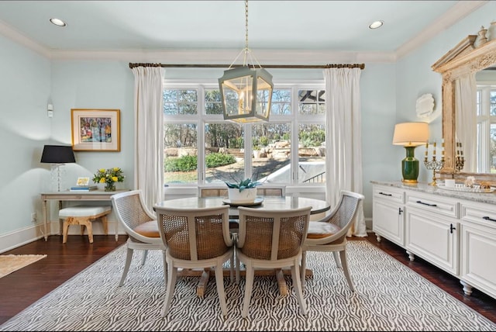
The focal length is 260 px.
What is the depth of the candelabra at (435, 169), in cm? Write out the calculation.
Endpoints: (434, 155), (434, 185)
Physical size ≈ 36.5 cm
Size in pixels = 185 - 155 = 30 px
Distance from the camera = focal length * physical size / size in pixels = 260 * 36.5 / 30 = 316.3 cm
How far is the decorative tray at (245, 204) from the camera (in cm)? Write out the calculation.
Endpoints: (223, 204), (263, 201)
Physical size ≈ 37.4 cm
Size in pixels = sqrt((263 - 223)^2 + (204 - 201)^2) = 40 px
Distance from the camera = focal length * physical size / size in pixels = 260 * 37.4 / 40 = 243.1 cm
